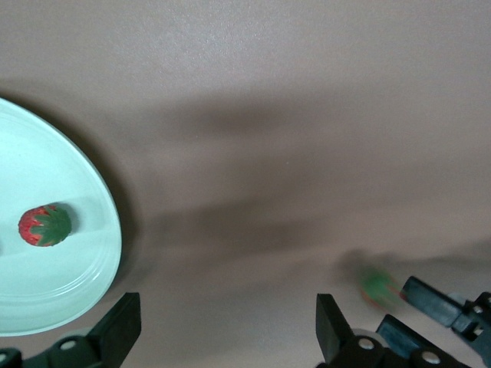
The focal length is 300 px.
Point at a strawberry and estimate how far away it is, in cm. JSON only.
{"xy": [44, 225], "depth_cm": 20.9}
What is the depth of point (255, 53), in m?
0.208
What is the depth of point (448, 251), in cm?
27.7
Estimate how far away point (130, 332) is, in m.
0.137
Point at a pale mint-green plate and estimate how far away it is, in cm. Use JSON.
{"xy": [50, 284], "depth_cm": 25.2}
